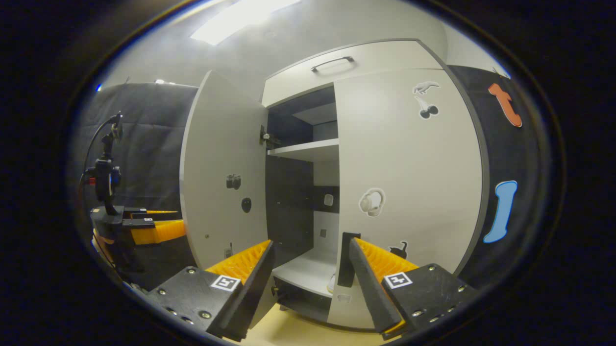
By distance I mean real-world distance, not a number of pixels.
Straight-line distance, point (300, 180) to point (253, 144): 249 mm.
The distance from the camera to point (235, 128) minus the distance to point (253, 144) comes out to -55 mm.
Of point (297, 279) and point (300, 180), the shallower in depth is point (297, 279).
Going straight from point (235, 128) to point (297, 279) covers 527 mm.
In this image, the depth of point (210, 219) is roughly 268 mm.
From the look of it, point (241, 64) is 718 mm from the camera.
